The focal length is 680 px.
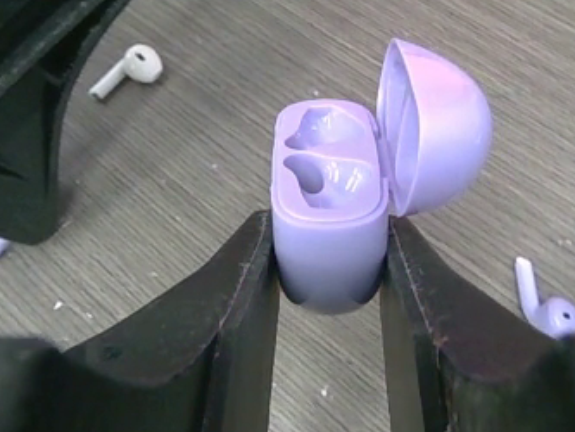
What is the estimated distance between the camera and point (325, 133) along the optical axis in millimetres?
129

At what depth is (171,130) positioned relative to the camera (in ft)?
0.941

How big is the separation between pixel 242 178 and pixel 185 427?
8.39 inches

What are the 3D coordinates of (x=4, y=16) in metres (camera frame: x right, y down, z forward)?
(-0.071, -0.051, 0.172)

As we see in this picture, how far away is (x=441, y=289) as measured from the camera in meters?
0.099

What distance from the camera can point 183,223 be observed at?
0.883 feet

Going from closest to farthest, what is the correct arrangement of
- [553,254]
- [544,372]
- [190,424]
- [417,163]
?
[544,372], [190,424], [417,163], [553,254]

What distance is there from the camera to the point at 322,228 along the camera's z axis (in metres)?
0.111

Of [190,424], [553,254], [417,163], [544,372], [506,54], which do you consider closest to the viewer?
[544,372]

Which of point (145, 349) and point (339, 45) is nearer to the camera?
point (145, 349)

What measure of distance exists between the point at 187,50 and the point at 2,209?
0.108 meters

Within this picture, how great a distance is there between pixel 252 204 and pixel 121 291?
0.058 metres

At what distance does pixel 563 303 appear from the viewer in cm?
22.9

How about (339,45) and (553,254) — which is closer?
(553,254)

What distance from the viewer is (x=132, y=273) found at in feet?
0.865

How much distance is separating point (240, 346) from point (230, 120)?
0.202 m

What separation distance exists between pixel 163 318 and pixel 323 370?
0.157 meters

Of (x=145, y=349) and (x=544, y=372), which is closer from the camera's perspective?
(x=544, y=372)

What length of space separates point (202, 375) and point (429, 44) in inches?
9.70

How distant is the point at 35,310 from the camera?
0.263 metres

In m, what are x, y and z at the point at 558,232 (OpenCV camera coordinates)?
(0.102, 0.006, 0.249)

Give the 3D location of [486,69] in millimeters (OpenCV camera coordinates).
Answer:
(85, -62, 281)

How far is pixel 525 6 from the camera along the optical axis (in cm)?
29.1
